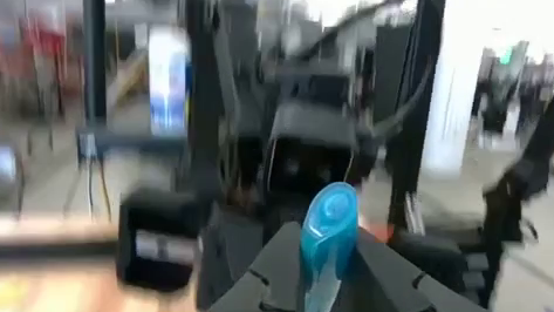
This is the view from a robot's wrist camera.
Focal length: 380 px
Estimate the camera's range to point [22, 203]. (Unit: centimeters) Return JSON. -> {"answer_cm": 279.3}
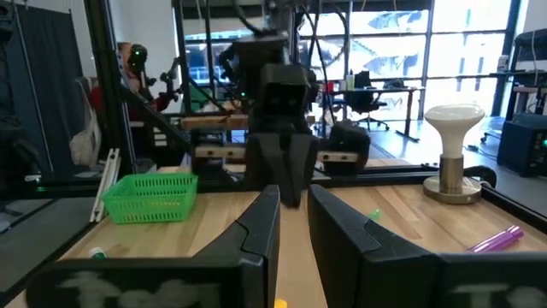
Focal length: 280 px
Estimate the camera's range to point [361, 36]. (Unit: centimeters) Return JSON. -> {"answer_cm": 386.7}
